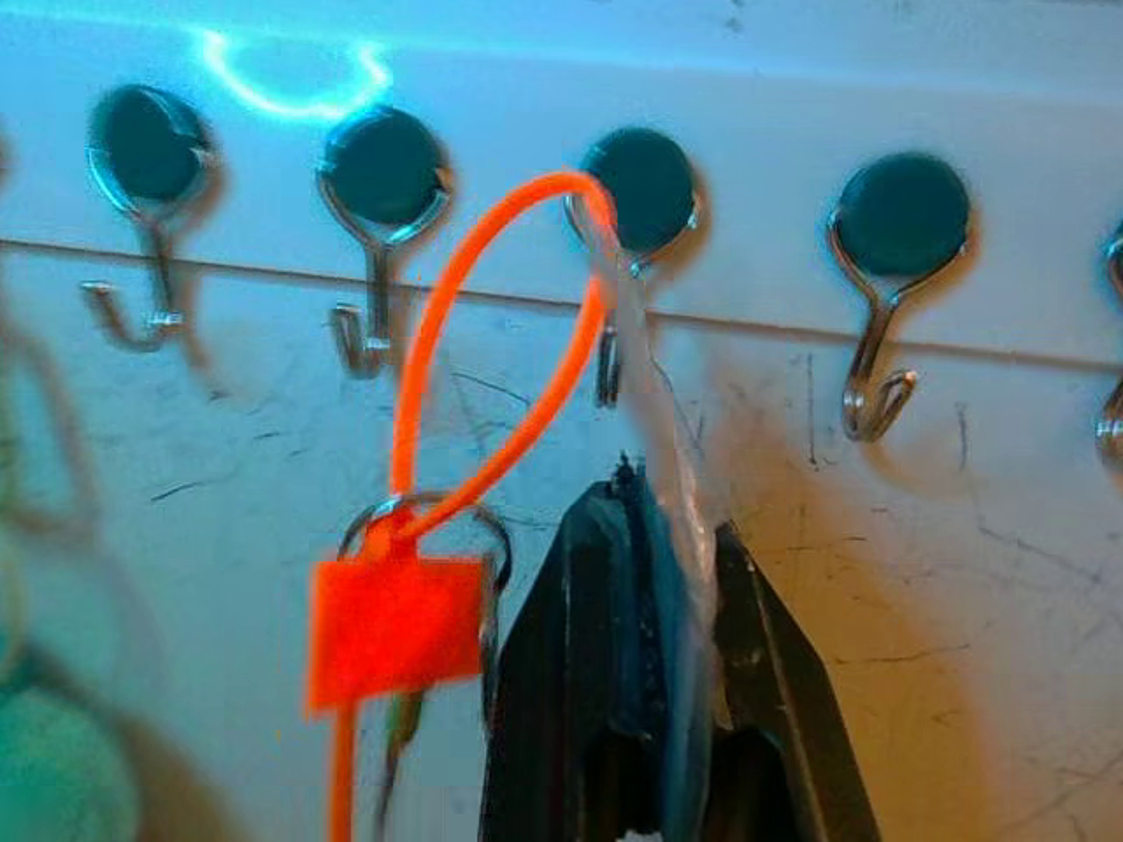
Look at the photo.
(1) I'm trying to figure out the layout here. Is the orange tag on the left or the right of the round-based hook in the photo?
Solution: left
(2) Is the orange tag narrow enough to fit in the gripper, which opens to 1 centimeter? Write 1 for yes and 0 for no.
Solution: 0
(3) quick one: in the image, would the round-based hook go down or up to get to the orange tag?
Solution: down
